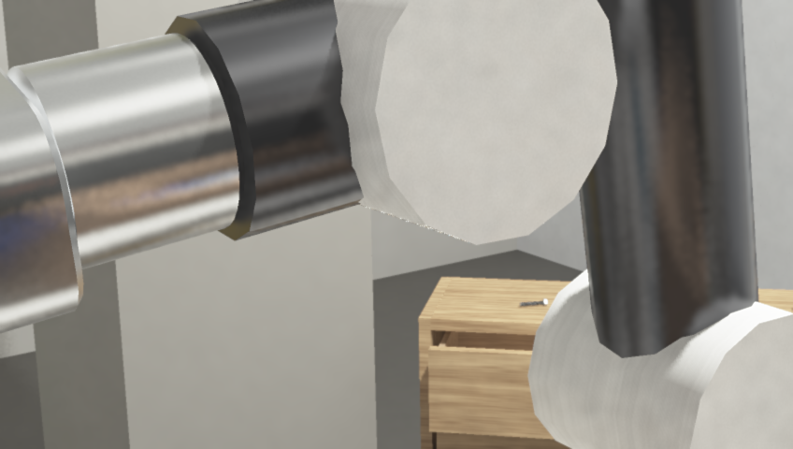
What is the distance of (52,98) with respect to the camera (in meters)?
0.326

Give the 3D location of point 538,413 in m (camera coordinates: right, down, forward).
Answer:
(0.062, 0.082, 0.551)

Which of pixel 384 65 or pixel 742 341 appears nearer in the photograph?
pixel 384 65

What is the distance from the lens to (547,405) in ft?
1.778

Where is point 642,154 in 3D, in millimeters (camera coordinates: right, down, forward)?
(91, -26, 466)

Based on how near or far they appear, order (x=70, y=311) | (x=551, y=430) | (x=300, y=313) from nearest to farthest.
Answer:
(x=70, y=311)
(x=551, y=430)
(x=300, y=313)

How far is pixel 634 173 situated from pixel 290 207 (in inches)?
6.39

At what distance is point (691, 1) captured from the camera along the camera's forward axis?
0.447 metres

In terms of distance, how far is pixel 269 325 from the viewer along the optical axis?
1.689 m

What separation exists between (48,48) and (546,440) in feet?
2.876

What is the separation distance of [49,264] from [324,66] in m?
0.093

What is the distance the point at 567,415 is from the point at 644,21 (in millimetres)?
174

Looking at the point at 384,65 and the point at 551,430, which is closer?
the point at 384,65

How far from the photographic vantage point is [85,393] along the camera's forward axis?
6.006 feet

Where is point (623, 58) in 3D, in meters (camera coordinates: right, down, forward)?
(0.082, -0.060, 0.456)

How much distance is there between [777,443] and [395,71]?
0.832ft

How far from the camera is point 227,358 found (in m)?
1.670

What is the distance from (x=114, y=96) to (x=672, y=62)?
21.2cm

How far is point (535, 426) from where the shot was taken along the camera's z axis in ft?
5.544

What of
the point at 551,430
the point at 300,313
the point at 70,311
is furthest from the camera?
the point at 300,313

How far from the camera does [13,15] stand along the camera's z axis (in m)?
1.933

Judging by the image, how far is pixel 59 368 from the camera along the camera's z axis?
6.493 ft
